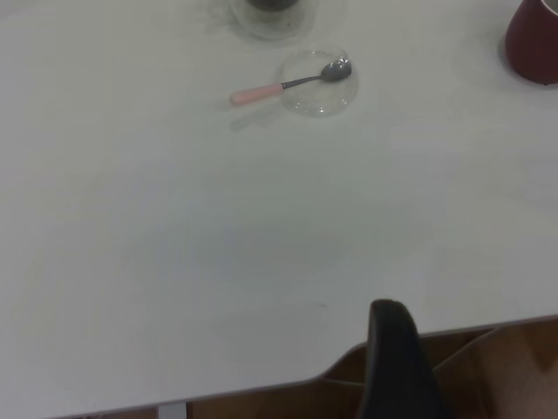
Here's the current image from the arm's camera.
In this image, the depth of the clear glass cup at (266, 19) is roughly 59.3 cm.
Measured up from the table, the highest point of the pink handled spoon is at 1.6 cm.
